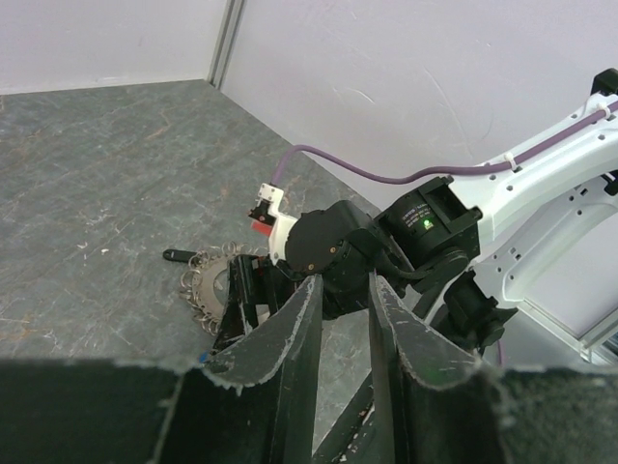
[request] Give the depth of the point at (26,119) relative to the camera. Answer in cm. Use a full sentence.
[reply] Along the camera's viewing axis, the point at (26,119) is 67.6 centimetres out.
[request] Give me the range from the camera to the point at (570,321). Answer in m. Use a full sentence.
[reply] The estimated depth of the point at (570,321) from the camera is 0.793 metres.
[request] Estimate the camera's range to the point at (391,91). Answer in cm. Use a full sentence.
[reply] Measured from the camera, the point at (391,91) is 83.4 centimetres away.
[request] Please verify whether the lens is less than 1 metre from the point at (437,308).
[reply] Yes
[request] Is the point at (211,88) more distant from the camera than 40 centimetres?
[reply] Yes
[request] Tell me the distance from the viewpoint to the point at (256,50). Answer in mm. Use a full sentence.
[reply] From the lens, the point at (256,50) is about 977 millimetres away.
